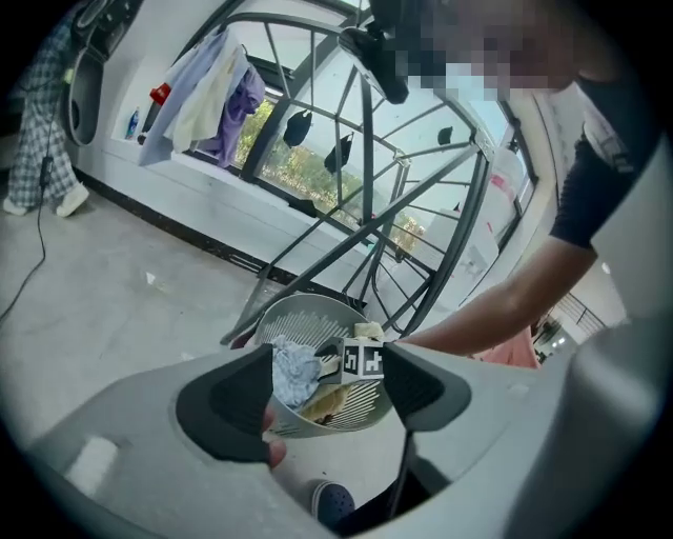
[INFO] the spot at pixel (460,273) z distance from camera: 61 centimetres
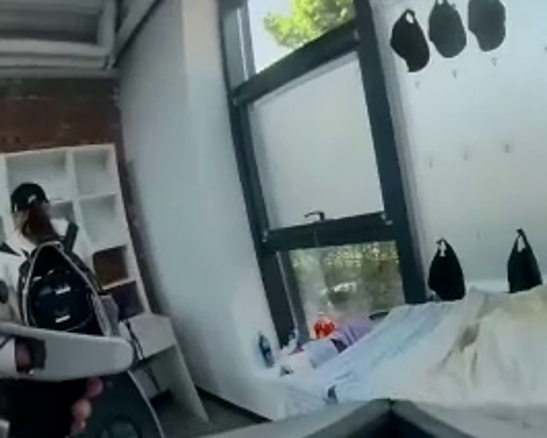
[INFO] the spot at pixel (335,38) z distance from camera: 126 centimetres
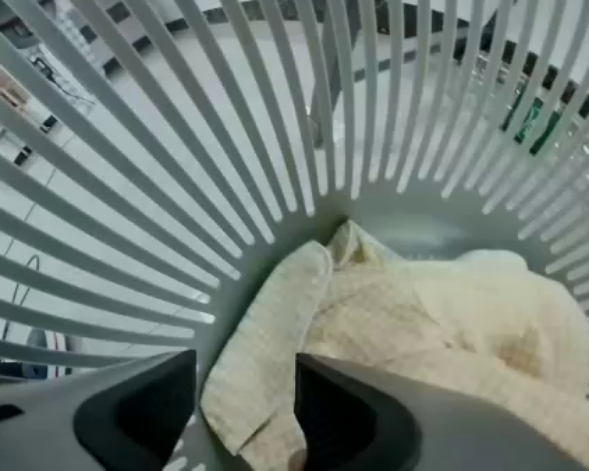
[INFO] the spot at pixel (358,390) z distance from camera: 6 centimetres
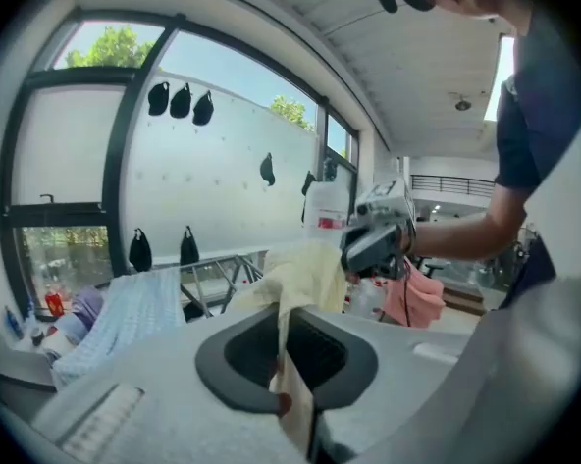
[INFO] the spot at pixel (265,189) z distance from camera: 120 centimetres
